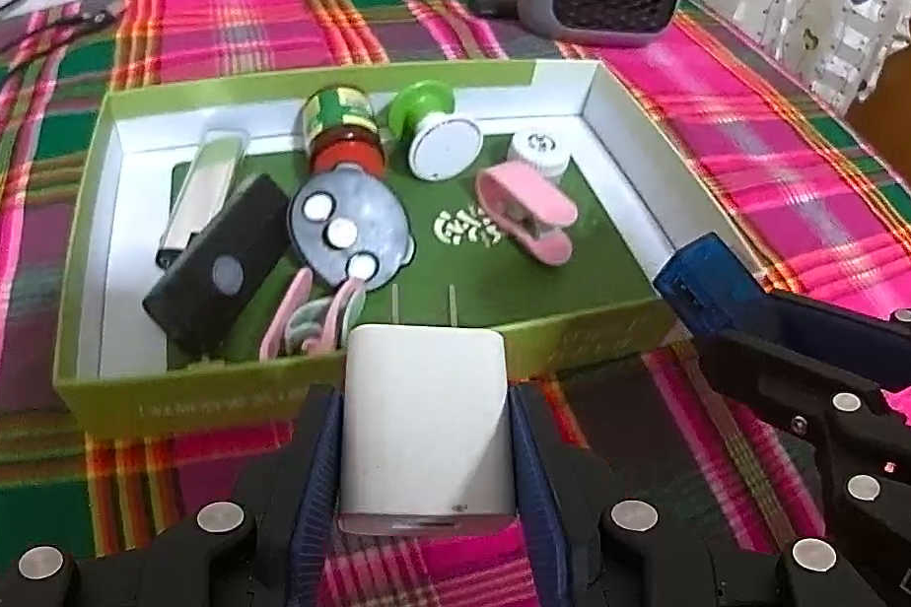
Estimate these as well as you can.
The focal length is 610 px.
### Hooking the black box @ column 214, row 280 and towing it leftward across the picture would take it which way, away from the centre or toward the centre?
Away from the centre.

### Suppose the image is cut down the middle and the two halves trade places. Would the part of the black box @ column 214, row 280 then sit in the right-hand half?
Yes.

### Taking the top-left corner as the origin, which would have the minimum y pixel coordinate, the pink clip or the white charger block @ column 426, row 423?
The pink clip.

